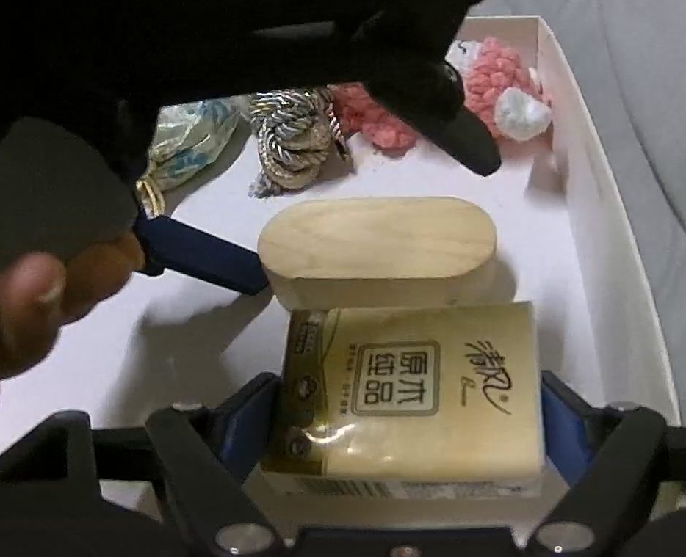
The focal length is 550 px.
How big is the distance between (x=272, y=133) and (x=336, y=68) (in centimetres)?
15.0

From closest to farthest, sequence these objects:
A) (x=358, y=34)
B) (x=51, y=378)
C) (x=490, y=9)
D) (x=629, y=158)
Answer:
(x=358, y=34) → (x=629, y=158) → (x=51, y=378) → (x=490, y=9)

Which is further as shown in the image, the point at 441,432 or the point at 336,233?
the point at 336,233

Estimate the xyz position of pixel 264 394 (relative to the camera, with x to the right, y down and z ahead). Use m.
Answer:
(-0.018, 0.027, 0.123)

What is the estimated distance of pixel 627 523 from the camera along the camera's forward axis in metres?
0.06

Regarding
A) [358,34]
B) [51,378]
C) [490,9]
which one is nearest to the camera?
[358,34]

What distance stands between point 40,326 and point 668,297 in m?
0.16

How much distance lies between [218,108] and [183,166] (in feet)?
0.13

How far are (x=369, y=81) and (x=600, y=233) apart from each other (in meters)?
0.11

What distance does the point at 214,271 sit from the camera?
202mm

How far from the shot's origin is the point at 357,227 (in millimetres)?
209

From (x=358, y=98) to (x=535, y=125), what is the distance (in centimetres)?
9.1

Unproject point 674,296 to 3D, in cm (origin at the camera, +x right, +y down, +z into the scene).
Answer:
(9.6, 0.6, 13.8)

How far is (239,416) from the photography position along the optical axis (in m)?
0.11

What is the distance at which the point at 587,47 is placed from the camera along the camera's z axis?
0.764 ft

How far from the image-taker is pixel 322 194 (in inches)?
10.33

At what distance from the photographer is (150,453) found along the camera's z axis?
87mm

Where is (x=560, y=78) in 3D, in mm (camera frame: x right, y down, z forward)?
(102, -96, 233)

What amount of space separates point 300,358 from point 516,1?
0.30 metres

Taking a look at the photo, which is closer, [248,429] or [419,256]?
[248,429]

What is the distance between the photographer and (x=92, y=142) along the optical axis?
0.11 meters

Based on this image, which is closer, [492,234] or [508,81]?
[492,234]

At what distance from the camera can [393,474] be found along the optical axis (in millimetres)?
112
